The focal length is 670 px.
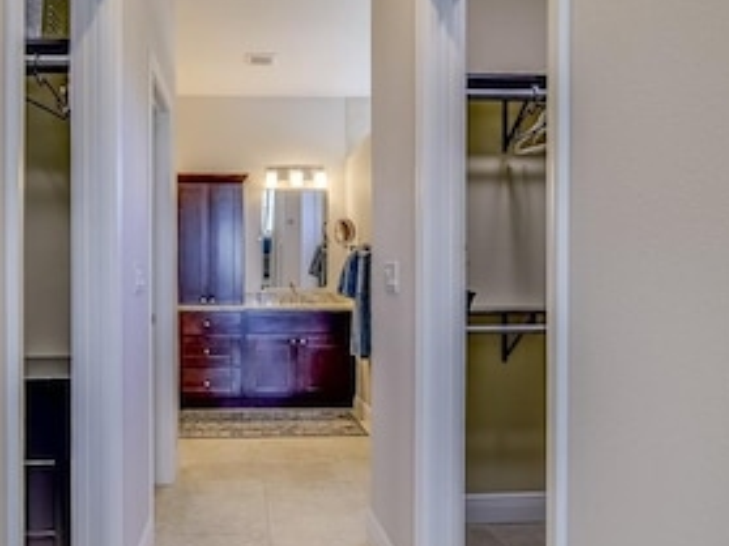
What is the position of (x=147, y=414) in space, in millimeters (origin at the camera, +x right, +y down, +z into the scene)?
(-910, 583, 2642)

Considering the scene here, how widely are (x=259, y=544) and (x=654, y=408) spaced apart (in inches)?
85.6

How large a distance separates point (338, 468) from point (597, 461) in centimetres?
292

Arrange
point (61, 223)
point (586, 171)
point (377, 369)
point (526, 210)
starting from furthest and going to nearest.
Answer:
point (526, 210) > point (377, 369) > point (61, 223) > point (586, 171)

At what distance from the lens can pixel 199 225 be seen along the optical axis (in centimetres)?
570

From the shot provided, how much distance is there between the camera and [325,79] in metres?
5.50

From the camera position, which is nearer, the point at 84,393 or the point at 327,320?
the point at 84,393

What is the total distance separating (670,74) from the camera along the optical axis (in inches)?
39.3

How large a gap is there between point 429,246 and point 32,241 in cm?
138

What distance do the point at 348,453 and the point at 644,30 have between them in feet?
11.7

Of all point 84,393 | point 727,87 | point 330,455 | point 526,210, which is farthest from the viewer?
point 330,455

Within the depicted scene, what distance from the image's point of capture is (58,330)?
2244 mm

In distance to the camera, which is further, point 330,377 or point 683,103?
point 330,377

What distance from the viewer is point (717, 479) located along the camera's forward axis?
2.98ft

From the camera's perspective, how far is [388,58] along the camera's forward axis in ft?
8.60

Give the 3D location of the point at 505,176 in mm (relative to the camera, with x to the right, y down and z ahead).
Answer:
(606, -439, 3235)

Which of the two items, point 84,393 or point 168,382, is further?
point 168,382

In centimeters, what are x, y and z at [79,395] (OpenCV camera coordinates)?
(-84, 36, 184)

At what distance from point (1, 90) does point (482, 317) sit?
8.33 ft

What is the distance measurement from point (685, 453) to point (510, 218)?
7.72ft

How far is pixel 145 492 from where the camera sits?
2.59 metres

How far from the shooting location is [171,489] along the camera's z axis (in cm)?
344

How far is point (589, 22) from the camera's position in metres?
1.21
